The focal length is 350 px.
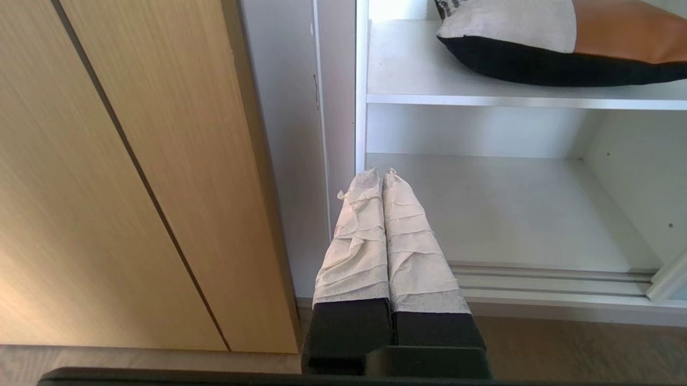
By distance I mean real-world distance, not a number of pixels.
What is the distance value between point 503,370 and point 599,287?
307 mm

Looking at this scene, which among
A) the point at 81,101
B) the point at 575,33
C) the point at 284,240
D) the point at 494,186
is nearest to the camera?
the point at 81,101

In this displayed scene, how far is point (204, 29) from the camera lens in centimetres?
34.8

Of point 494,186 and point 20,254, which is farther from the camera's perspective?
point 494,186

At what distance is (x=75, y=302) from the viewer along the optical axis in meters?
0.697

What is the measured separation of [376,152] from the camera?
4.024ft

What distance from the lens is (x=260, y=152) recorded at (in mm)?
469

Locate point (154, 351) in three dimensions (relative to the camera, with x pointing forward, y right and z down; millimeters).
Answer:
(817, -450, 366)

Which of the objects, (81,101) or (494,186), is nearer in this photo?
(81,101)

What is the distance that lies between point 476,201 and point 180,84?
0.887 metres

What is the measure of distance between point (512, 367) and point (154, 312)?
787mm

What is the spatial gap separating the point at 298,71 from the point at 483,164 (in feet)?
2.877

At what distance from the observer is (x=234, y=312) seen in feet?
2.298

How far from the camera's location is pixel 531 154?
3.979 ft

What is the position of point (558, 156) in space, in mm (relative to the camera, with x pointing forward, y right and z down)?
(1212, 732, -139)

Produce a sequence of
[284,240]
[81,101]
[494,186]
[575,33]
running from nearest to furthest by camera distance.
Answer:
1. [81,101]
2. [575,33]
3. [284,240]
4. [494,186]

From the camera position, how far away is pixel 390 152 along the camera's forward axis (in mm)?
1227

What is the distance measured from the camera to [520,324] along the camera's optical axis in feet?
2.848

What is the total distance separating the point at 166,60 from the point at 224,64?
6.2 centimetres

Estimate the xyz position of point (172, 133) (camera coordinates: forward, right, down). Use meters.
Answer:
(0.430, -0.214, -0.078)

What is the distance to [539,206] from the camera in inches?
40.60

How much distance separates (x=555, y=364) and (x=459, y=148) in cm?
69.0

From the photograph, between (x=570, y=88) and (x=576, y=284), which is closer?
(x=570, y=88)
